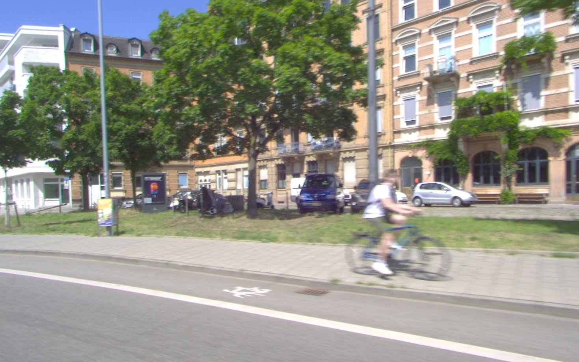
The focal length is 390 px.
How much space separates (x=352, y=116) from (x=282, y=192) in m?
22.1

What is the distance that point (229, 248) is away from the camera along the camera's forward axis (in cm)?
991

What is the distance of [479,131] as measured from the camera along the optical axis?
23.8 meters

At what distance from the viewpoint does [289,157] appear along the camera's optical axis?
3648 cm

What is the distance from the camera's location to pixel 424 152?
90.4 feet

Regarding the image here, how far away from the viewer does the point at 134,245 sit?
1107cm

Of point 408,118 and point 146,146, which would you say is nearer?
point 146,146

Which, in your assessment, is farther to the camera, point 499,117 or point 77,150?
point 77,150

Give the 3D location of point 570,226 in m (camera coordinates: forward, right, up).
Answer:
(9.69, 7.17, -1.11)

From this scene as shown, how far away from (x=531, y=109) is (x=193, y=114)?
65.5ft

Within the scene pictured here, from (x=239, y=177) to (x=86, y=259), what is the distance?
32254mm

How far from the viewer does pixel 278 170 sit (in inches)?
1493

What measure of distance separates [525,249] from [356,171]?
2395 cm

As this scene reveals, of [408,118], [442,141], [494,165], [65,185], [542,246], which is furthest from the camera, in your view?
[65,185]

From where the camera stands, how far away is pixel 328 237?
10.4 meters

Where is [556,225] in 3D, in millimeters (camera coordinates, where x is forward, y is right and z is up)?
(10003, 7023, -1134)

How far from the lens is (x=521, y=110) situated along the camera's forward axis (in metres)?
23.3

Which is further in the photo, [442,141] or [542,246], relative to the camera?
[442,141]

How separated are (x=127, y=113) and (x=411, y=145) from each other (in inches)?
756

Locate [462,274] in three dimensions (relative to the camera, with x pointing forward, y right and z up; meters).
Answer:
(6.41, 2.91, -1.52)

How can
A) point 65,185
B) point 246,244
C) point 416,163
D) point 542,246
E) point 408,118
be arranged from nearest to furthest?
point 542,246
point 246,244
point 408,118
point 416,163
point 65,185

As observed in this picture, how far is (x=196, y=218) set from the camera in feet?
60.2

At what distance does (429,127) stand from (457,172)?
585cm
